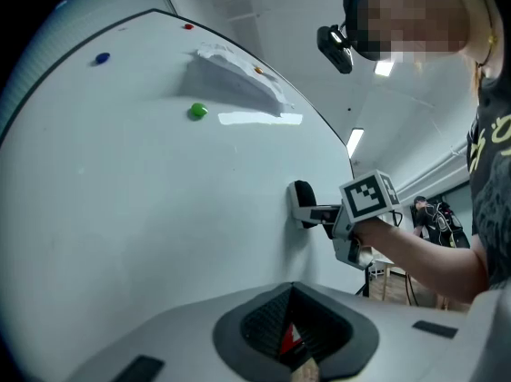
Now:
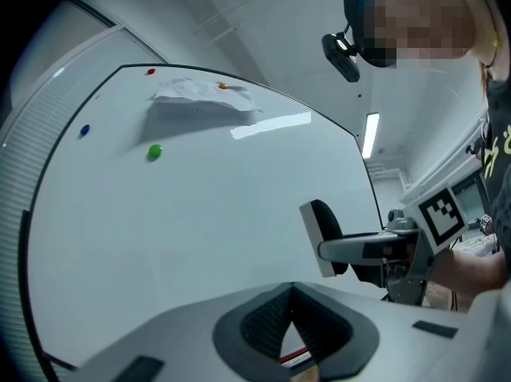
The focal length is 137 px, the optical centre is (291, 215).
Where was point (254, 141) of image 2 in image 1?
[284, 132]
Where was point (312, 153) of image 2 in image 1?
[321, 156]
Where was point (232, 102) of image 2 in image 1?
[271, 90]
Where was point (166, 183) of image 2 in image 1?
[209, 147]
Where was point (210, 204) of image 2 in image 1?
[251, 181]
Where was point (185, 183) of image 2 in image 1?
[229, 154]
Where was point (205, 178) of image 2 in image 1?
[247, 154]
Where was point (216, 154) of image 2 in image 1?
[256, 135]
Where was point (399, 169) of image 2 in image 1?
hidden
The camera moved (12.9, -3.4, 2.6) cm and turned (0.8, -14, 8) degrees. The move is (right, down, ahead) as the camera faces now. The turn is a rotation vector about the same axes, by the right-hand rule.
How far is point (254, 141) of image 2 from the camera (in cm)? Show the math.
In image 1: (284, 132)
Lens distortion: too large to triangulate
Depth by eye: about 32.4 cm
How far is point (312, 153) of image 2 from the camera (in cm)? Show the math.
In image 1: (321, 156)
Lens distortion: small
With the camera's turn undone = (321, 156) rotated by (-0.8, 14, -8) degrees = (349, 147)
Parallax in x = 349 - 312 = 37 px
Pixels from centre = 349 - 291 = 58 px
Depth = (focal length * move right - pixels from centre * move ahead) / parallax = (137 * 12.9 - 58 * 2.6) / 37 = (1767.3 - 150.8) / 37 = 1616.5 / 37 = 43.7 cm
